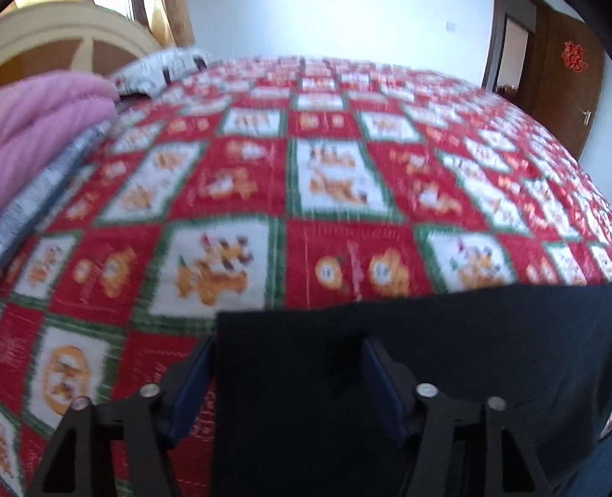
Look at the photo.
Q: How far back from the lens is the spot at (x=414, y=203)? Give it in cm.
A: Approximately 21.3 centimetres.
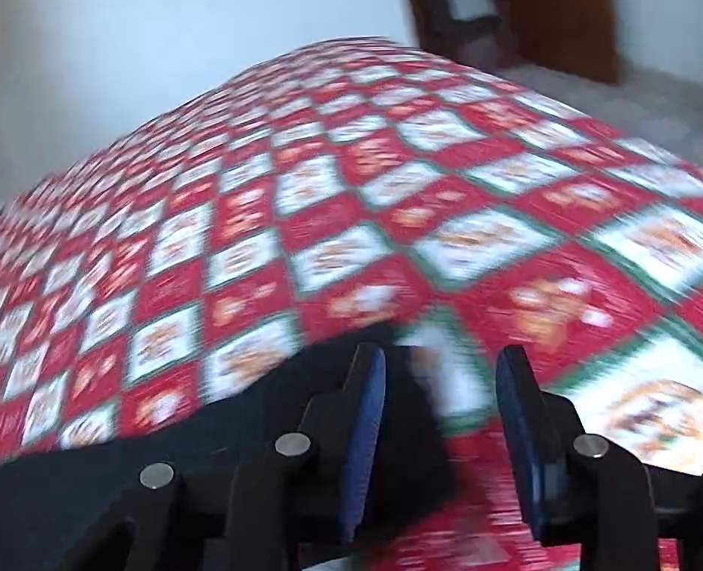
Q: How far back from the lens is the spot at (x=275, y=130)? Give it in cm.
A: Approximately 86.0 centimetres.
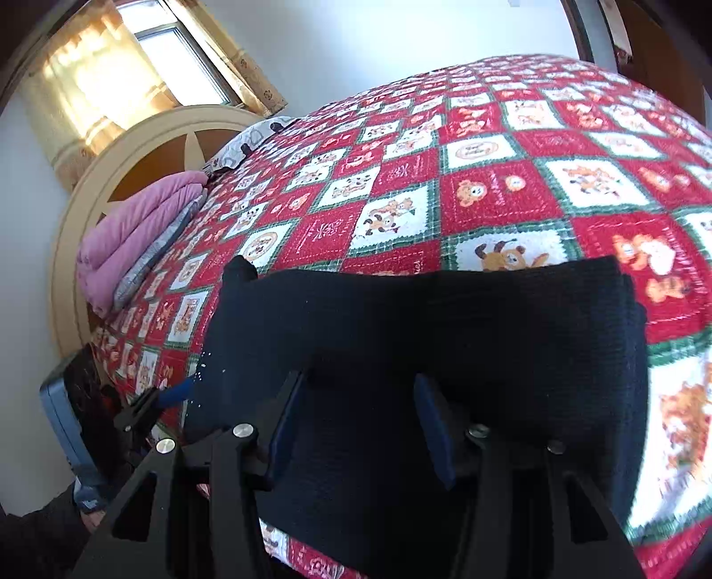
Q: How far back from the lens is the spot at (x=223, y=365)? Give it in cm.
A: Approximately 18.3 centimetres.
